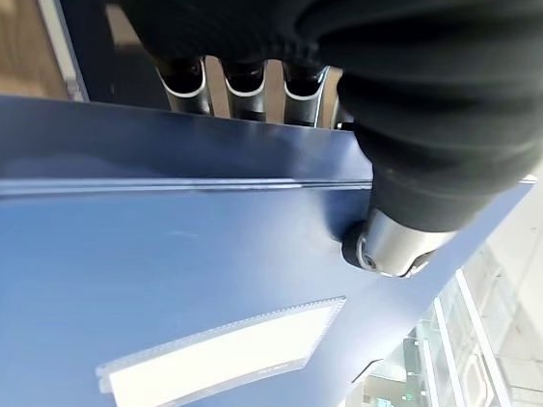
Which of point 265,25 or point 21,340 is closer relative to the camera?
point 265,25

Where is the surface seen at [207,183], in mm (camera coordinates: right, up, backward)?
(-19, 6, -90)

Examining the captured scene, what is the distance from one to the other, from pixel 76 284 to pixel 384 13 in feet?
0.333

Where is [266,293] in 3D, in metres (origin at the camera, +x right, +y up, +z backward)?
(-0.002, -0.041, -0.134)

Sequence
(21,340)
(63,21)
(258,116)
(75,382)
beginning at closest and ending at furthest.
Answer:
(21,340) → (75,382) → (258,116) → (63,21)

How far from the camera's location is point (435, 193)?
73 millimetres

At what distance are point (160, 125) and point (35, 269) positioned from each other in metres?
0.056

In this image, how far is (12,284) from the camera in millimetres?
81

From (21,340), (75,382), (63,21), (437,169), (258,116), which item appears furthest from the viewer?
(63,21)

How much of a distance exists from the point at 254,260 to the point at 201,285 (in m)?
0.022

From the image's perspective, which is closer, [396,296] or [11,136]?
[11,136]

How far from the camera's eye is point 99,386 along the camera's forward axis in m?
0.120

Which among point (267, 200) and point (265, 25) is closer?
point (265, 25)

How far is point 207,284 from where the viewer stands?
11.5 cm

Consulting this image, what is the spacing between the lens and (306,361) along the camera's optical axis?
0.191 m

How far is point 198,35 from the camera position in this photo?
0.080 meters

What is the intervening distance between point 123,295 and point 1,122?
0.059m

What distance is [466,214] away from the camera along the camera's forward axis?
7.9 cm

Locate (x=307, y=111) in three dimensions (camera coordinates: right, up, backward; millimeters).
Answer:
(16, 42, -141)

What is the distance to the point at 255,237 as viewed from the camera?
111 mm

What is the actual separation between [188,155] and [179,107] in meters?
0.049

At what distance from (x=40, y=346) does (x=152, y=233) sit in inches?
2.14

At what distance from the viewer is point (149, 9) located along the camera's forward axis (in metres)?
0.074
